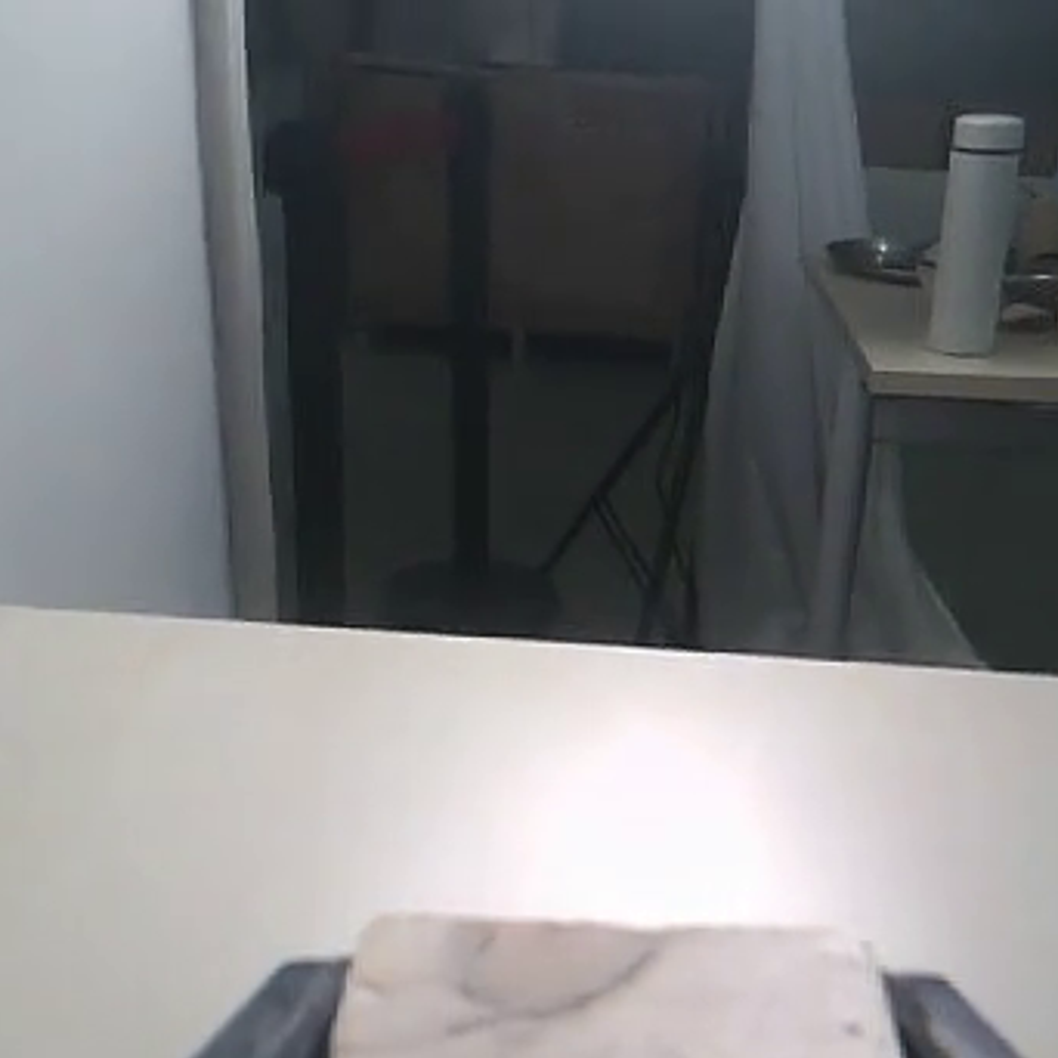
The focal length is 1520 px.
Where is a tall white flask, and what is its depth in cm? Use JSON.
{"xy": [982, 184], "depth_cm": 150.2}
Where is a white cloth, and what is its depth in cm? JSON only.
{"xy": [778, 363], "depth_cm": 224.4}
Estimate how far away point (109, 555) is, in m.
1.129
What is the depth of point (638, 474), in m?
3.018
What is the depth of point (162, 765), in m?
0.708
